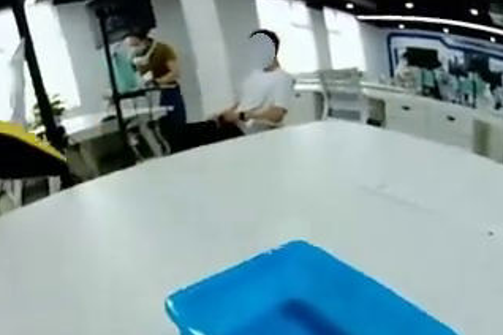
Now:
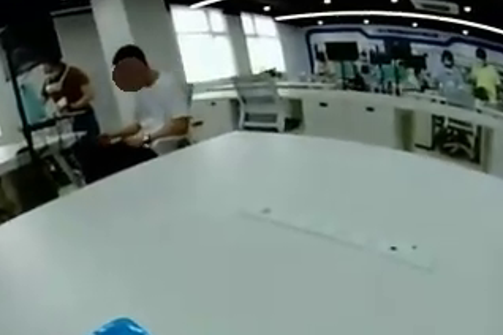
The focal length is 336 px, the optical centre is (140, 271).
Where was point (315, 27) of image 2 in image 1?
[396, 31]
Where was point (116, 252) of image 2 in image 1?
[245, 202]
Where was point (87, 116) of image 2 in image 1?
[174, 91]
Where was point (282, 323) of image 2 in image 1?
[414, 275]
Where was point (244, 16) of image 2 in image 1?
[327, 11]
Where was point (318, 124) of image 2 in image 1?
[400, 127]
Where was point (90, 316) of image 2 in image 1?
[234, 252]
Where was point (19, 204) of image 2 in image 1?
[99, 172]
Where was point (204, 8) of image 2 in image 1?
out of view
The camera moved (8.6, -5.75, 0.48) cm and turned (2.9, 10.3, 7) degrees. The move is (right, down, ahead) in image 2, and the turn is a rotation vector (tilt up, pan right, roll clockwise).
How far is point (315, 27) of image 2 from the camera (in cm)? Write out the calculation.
Match in image 1: (396, 31)
Lens distortion: too large to triangulate
Depth by eye: about 480.8 cm
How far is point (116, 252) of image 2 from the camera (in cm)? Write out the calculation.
Match in image 1: (245, 202)
Lens distortion: too large to triangulate
Depth by eye: about 46.2 cm
